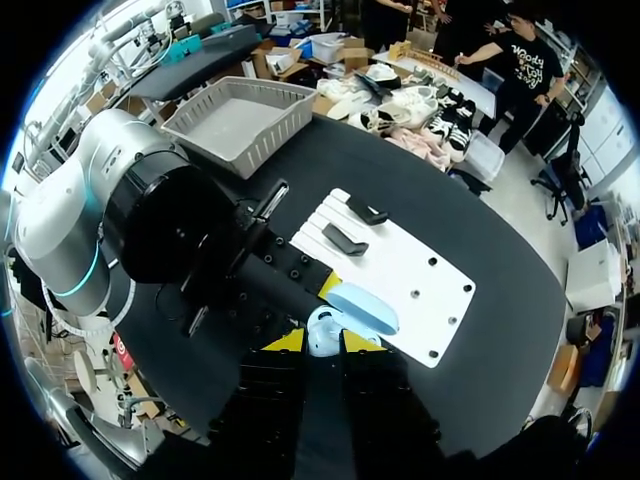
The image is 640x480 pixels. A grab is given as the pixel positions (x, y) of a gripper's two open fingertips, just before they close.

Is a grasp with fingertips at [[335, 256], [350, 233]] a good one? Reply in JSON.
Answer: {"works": true}

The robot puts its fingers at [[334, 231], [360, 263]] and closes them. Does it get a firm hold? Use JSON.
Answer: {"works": false, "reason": "finger_hits_object"}

